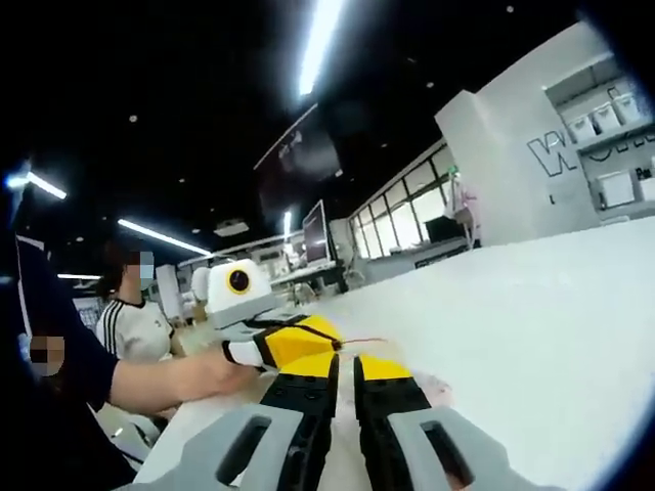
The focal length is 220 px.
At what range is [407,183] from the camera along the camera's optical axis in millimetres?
3927

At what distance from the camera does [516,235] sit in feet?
5.921

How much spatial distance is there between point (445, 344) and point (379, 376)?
17.7 cm

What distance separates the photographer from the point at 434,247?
2.498 metres

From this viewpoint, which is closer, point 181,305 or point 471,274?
point 471,274

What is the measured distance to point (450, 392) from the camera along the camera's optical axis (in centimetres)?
13.3

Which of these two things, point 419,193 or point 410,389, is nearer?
point 410,389

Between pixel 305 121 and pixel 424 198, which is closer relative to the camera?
pixel 305 121

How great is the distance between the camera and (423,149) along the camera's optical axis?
10.875ft

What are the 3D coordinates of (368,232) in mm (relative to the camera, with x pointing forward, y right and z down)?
(5037, 694, -556)

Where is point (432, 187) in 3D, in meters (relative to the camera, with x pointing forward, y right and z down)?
(3.372, 1.609, -1.190)

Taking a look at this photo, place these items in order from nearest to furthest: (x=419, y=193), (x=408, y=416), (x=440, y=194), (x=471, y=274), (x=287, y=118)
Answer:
(x=408, y=416), (x=471, y=274), (x=287, y=118), (x=440, y=194), (x=419, y=193)

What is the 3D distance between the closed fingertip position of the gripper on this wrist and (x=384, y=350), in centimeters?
15.2

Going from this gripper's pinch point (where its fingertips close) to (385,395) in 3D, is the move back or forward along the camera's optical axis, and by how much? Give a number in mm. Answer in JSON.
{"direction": "back", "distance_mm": 56}

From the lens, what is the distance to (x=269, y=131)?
2.187 m

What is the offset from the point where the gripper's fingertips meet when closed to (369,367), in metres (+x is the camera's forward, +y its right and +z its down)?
(-0.034, 0.003, -0.002)

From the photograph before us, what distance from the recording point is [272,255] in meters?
4.827

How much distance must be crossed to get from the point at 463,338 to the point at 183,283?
601.0cm

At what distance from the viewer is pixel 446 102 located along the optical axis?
2077mm

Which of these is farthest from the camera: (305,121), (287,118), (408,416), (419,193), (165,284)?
(165,284)

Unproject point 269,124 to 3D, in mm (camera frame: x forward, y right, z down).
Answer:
(2066, -804, -1526)

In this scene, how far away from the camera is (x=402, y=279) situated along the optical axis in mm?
783

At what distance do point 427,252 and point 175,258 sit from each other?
5709 mm

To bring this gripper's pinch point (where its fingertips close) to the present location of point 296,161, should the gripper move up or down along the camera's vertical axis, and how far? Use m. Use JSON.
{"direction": "up", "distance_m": 0.448}

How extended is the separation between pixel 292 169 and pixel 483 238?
239.7 centimetres

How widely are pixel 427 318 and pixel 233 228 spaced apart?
191.27 inches

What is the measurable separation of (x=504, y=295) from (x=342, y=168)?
0.604 m
